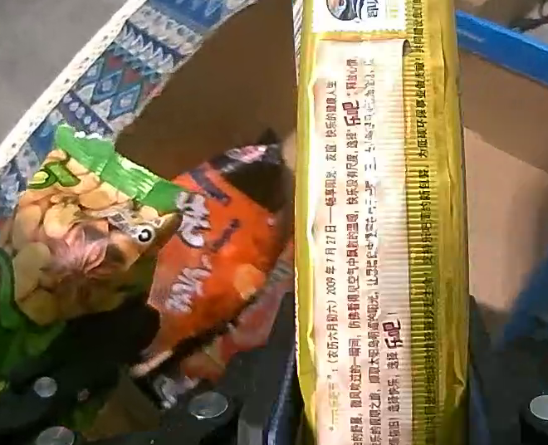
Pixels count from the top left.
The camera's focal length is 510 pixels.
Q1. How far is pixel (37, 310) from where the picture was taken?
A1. 5.2 inches

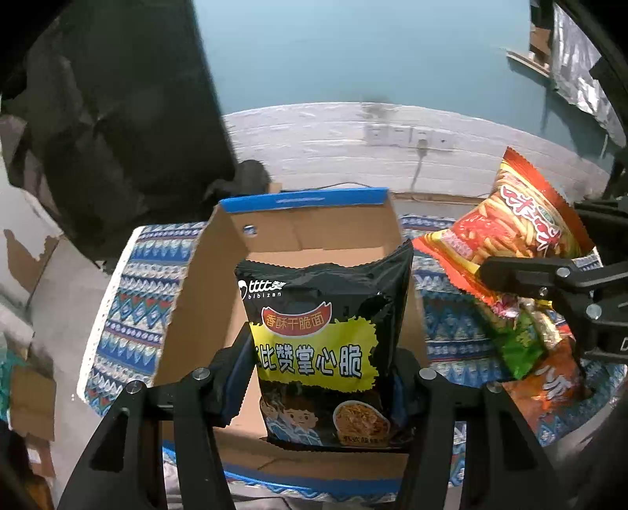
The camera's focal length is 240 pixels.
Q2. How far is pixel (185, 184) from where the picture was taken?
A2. 23.4 inches

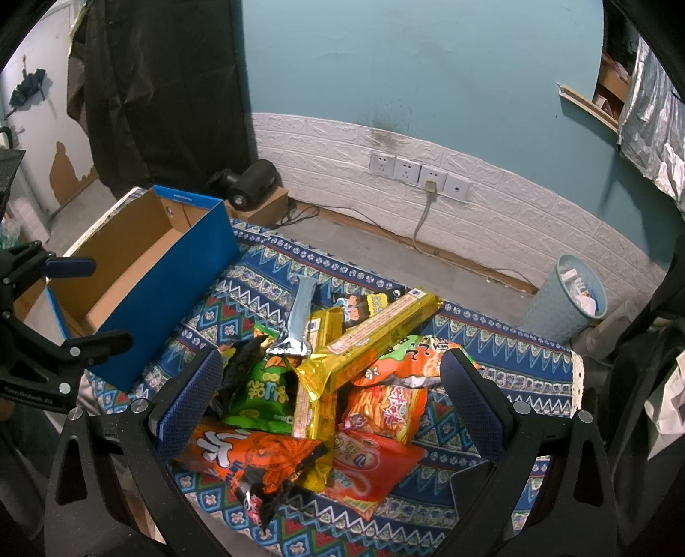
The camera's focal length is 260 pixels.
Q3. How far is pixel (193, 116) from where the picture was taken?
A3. 25.6 inches

